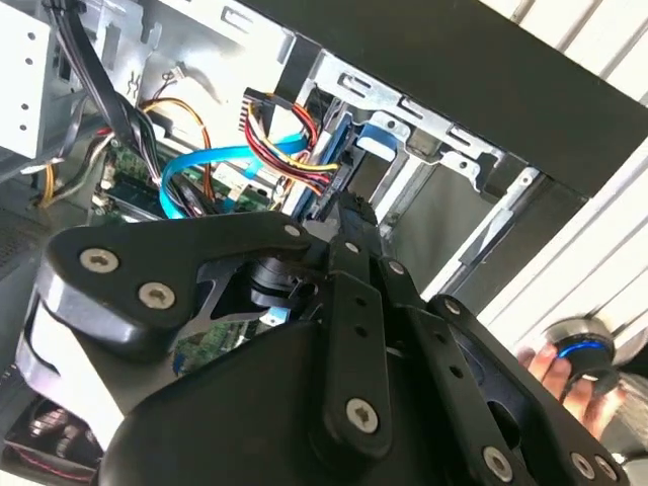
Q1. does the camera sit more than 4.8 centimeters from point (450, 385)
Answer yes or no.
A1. yes

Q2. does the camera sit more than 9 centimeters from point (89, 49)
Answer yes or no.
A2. yes

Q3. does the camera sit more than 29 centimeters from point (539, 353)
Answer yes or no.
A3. yes

